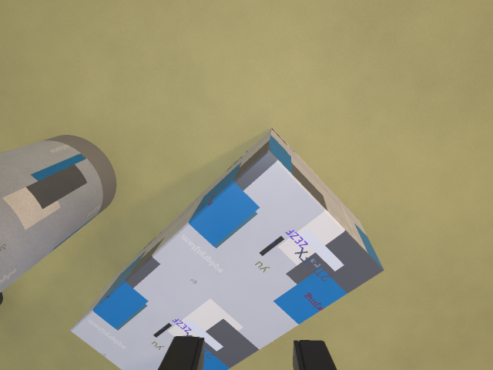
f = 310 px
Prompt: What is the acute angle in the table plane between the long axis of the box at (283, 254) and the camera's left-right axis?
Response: 45 degrees

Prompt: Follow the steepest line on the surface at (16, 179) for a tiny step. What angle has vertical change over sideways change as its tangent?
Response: 90 degrees

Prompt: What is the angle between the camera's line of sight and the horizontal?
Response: 68 degrees

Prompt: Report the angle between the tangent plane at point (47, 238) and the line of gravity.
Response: 0 degrees

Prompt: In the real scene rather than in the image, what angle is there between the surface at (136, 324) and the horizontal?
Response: 0 degrees

